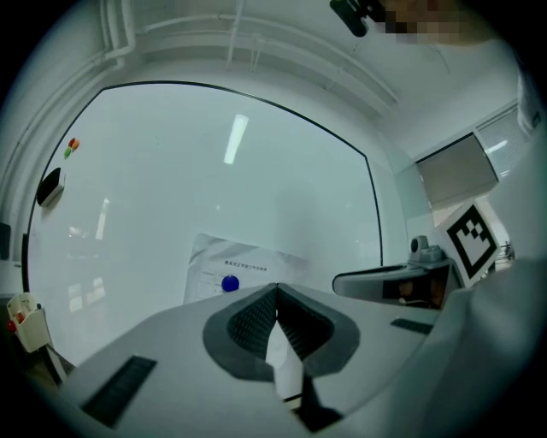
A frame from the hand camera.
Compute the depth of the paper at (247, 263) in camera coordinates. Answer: About 21.4 cm from the camera.
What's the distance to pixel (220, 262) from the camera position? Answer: The depth is 19.7 cm.
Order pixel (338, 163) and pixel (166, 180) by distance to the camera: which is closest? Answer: Going with pixel (166, 180).
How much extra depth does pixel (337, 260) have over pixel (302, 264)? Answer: Around 4.2 cm deeper.
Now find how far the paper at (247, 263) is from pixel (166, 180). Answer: About 20.9 cm.
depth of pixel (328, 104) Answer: 52.8 cm, roughly.
